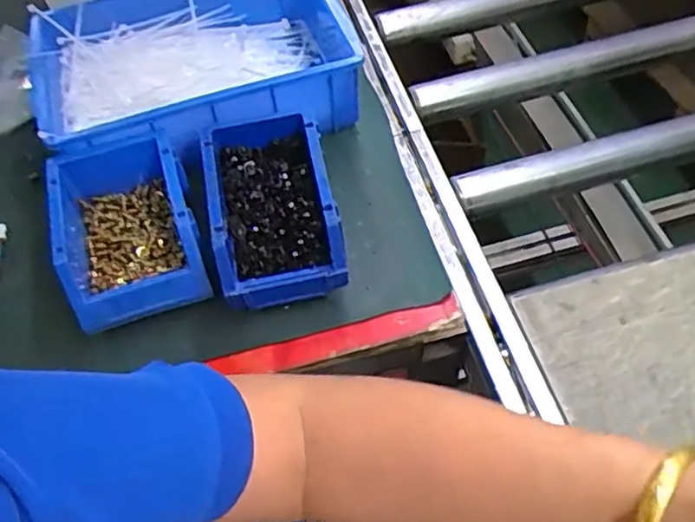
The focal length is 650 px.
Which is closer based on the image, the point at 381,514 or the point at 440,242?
the point at 381,514

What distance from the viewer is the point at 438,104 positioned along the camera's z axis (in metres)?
0.752

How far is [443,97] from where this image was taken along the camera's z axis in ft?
2.455

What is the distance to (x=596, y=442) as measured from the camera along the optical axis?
11.05 inches

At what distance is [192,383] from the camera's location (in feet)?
1.074

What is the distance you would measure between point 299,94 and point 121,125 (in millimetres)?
159

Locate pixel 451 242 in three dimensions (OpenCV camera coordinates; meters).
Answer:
(0.097, -0.017, 0.606)

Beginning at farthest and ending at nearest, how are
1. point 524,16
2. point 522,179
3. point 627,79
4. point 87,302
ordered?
point 524,16, point 627,79, point 522,179, point 87,302

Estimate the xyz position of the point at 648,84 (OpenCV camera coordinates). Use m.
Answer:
(0.376, -0.220, 0.807)

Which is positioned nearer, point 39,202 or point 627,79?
point 39,202

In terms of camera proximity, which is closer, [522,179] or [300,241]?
[300,241]

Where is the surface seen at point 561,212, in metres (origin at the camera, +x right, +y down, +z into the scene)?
(0.304, -0.069, 0.921)

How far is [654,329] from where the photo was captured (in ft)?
1.733

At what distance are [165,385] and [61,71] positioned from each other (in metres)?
0.457

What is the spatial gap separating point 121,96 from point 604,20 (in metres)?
0.696

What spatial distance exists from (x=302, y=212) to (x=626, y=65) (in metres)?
0.489

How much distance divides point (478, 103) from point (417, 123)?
4.22 inches

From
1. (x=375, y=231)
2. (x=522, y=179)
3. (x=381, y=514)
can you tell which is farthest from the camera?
(x=522, y=179)

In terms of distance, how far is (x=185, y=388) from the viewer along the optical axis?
0.324 metres

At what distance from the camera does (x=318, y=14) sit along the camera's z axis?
0.752 meters

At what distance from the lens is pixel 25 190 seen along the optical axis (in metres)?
0.638

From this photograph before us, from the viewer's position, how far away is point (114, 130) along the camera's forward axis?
55.0 cm

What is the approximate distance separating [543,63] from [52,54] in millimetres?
538
